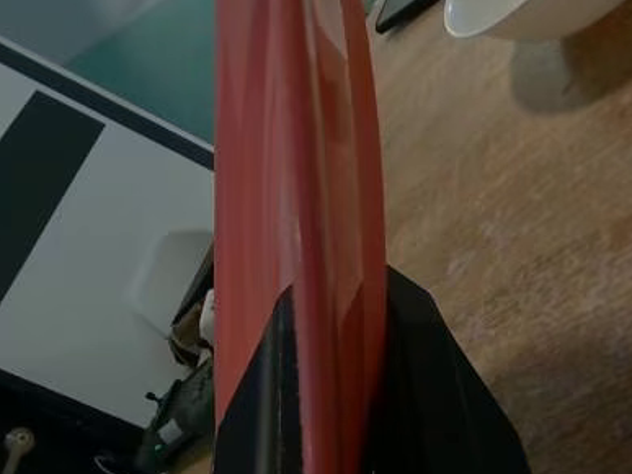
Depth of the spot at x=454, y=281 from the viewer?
Approx. 33.0 centimeters
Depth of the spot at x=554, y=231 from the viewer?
Approx. 27.6 centimeters
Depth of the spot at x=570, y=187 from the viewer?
Approx. 28.0 centimeters
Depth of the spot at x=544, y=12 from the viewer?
Approx. 29.1 centimeters
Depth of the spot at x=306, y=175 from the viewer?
Approx. 6.6 centimeters
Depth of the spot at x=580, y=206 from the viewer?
Approx. 26.8 centimeters
